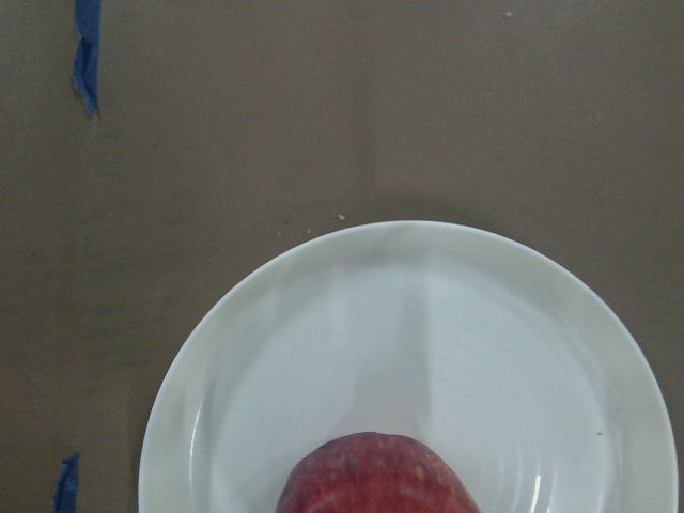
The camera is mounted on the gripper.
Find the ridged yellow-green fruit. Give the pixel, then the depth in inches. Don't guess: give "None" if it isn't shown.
None

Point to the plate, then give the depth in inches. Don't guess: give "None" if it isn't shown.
(428, 322), 7.2 inches

